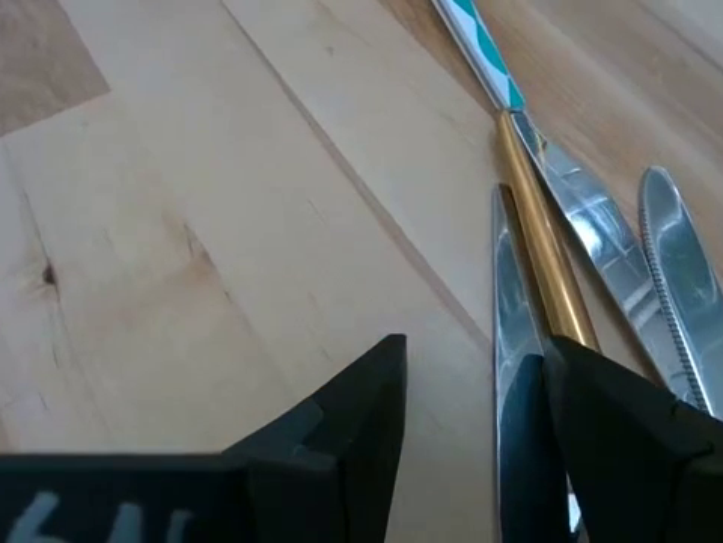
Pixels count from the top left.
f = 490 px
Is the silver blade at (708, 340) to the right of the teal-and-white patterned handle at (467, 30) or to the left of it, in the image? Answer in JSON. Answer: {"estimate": "right"}
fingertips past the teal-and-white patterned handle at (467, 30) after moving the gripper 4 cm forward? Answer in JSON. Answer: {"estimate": false}
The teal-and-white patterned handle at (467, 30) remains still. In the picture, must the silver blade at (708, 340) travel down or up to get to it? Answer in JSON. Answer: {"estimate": "up"}
